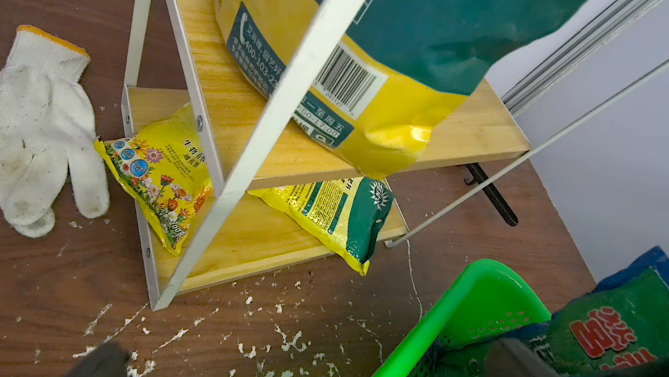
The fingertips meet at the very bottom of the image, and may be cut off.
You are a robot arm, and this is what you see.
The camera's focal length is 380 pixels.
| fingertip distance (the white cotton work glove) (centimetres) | 34.8 |
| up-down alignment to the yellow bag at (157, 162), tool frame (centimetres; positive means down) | 6.6 |
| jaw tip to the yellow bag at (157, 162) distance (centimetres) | 25.8 |
